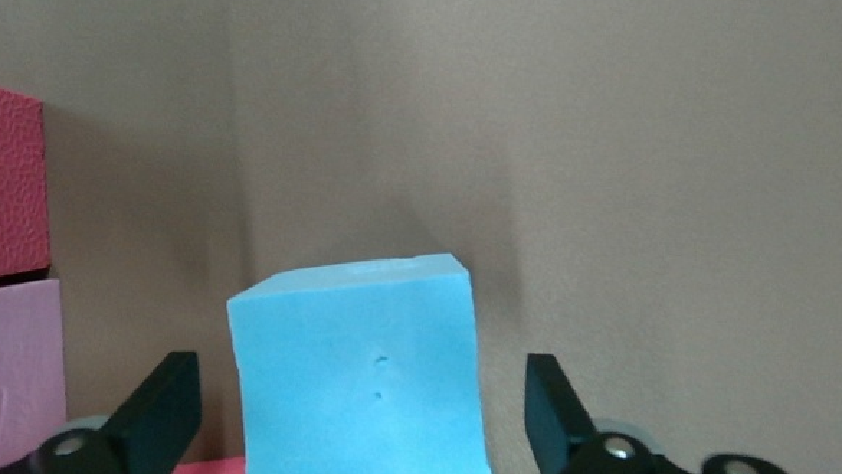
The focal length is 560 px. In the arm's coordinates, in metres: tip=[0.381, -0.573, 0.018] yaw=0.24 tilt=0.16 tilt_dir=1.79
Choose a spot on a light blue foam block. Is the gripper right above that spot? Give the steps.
Light blue foam block: at (356, 355)
Going straight down, the gripper lands at: (362, 385)
Offset right in the image ≈ 0.001 m
Offset up in the image ≈ 0.015 m
Image right, in the arm's axes = (cos(yaw), sin(yaw)) = (cos(0.24), sin(0.24)) = (0.971, 0.238)
Image up, in the arm's axes = (-sin(yaw), cos(yaw)) = (-0.238, 0.971)
Move = offset right × image right + offset up × image up = 0.001 × (0.971, 0.238) + 0.015 × (-0.238, 0.971) = (-0.003, 0.015) m
Goal = tip + move = (0.381, -0.573) + (-0.003, 0.015) = (0.378, -0.558) m
Distance to move = √((-0.003)² + 0.015²) = 0.015 m
Lined up (within 0.02 m)? 0.015 < 0.02, so yes
